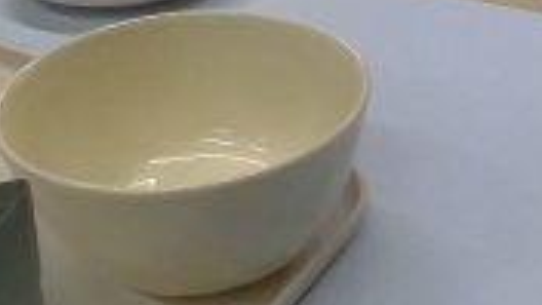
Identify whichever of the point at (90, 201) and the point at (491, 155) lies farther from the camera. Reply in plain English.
Between the point at (90, 201) and the point at (491, 155), the object deeper in the scene is the point at (491, 155).
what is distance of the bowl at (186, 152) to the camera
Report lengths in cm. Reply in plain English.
The bowl at (186, 152) has a depth from the camera of 30.0 cm.
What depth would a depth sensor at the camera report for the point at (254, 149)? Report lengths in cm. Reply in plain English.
The camera depth at the point at (254, 149) is 29.5 cm.
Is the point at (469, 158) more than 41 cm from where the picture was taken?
No.
